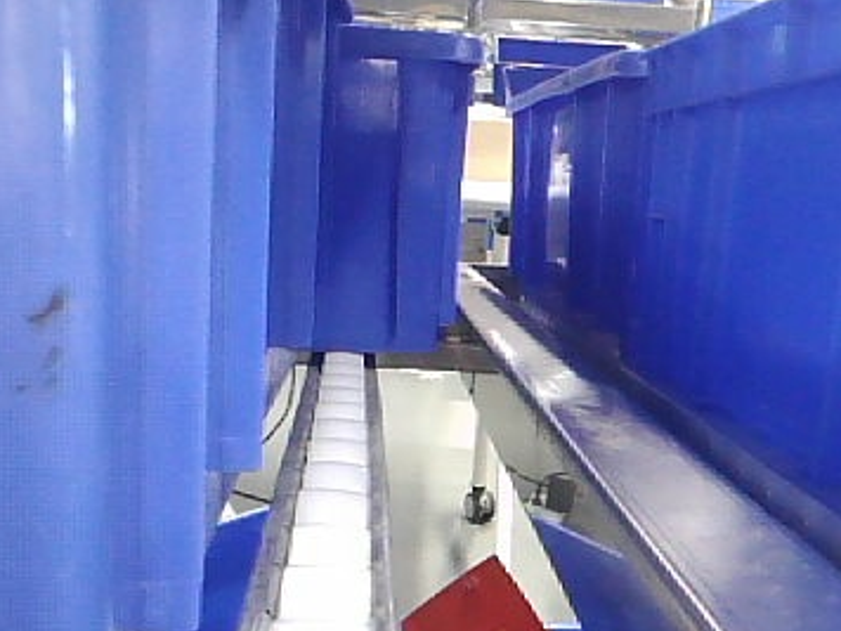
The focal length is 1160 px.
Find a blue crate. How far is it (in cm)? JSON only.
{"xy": [398, 83], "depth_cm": 64.4}
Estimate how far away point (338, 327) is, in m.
0.665
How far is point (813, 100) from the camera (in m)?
0.390
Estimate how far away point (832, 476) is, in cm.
37.2
